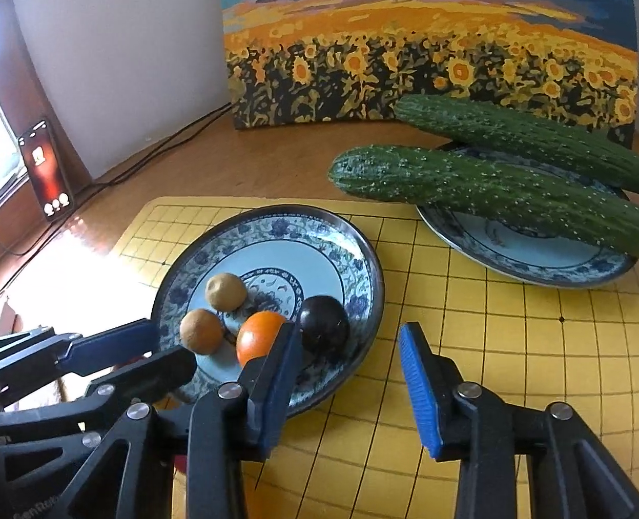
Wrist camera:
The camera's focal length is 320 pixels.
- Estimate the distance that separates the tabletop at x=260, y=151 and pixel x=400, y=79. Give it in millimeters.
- That's roughly 167mm.
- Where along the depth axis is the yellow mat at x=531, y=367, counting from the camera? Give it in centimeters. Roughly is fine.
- Roughly 13cm from the viewpoint.
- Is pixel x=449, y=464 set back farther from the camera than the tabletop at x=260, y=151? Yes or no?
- No.
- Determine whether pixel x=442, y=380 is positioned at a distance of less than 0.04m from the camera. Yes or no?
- No.
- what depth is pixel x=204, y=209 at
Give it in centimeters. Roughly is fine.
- The depth is 27cm.
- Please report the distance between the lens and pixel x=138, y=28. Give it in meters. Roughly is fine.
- Close to 0.31m.
